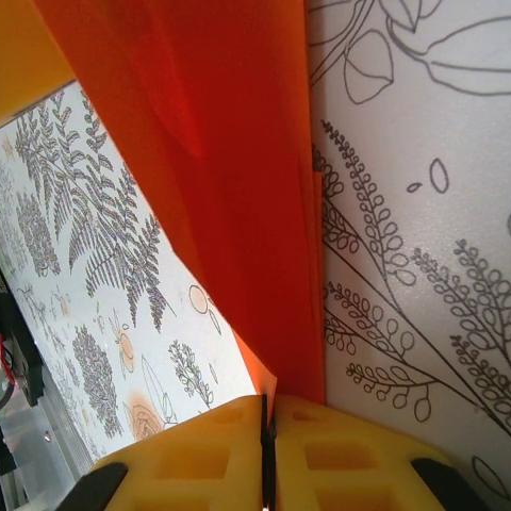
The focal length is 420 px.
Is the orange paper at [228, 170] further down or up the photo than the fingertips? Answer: Up
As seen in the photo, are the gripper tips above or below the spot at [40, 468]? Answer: Above
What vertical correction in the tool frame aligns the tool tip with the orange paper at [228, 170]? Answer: Up 0.054 m
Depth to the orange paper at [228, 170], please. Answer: 0.072 m
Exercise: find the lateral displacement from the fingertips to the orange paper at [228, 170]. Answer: Left 0.007 m
